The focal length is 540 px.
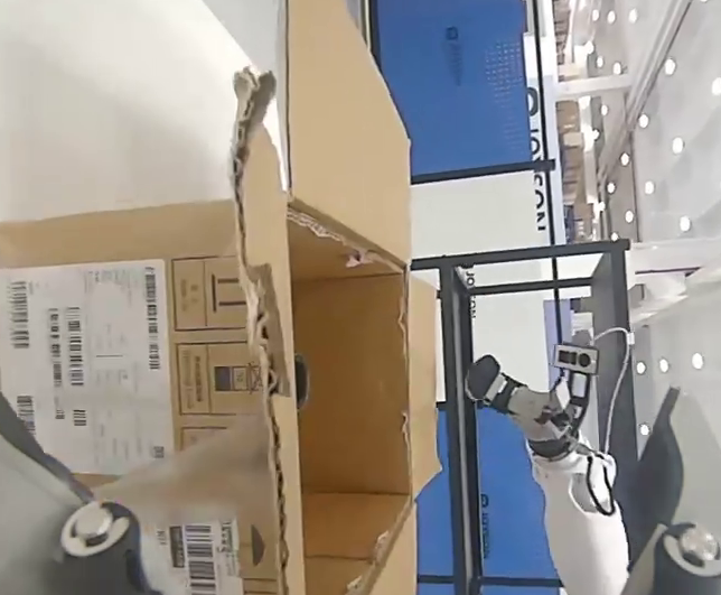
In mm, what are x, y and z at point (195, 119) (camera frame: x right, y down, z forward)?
(-140, -150, 490)

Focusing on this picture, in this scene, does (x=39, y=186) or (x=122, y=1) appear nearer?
(x=39, y=186)

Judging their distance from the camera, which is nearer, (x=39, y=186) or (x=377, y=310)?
(x=39, y=186)

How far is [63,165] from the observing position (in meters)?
0.34

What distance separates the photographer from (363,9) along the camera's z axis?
12.045 ft

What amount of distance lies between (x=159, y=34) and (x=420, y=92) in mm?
3260

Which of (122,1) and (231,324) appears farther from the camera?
(122,1)

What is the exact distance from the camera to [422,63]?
11.493ft

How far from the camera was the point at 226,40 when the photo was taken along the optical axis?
55.8 cm

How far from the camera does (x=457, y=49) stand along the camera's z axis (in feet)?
11.32

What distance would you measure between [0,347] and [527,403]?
0.55 metres

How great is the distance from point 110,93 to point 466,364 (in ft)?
3.79

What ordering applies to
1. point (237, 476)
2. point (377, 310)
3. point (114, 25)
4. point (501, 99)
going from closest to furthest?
point (237, 476) < point (114, 25) < point (377, 310) < point (501, 99)

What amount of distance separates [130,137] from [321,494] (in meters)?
0.35

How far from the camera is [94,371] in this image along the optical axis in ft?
0.88

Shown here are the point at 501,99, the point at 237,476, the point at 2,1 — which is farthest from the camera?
the point at 501,99

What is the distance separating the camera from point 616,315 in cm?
100.1

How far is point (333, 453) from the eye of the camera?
54.3cm

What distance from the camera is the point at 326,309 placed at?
558 millimetres

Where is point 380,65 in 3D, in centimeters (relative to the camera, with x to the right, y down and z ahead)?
(13.0, -145.5, 358.4)

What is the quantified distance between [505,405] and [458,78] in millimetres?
3150

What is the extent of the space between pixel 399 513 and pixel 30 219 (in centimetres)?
35.3

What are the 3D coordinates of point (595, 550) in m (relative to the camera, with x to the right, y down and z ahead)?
(0.294, 0.316, 0.614)
